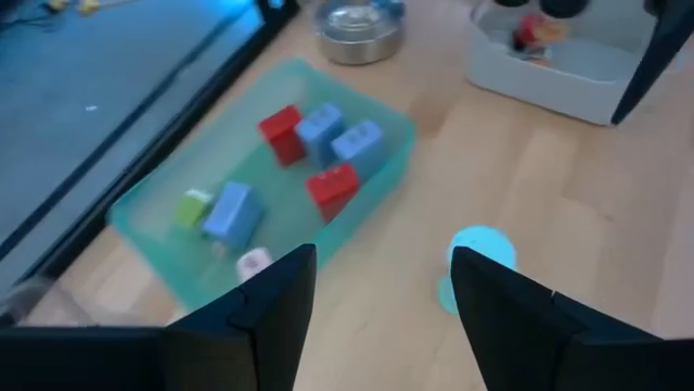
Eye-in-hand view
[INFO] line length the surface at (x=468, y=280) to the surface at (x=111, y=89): 2.30 meters
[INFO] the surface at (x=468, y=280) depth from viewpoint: 0.09 meters
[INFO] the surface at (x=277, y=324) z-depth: 0.07 meters
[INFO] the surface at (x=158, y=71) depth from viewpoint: 1.90 meters
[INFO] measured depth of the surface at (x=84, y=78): 1.96 meters
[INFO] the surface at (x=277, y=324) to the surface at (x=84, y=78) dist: 2.50 meters
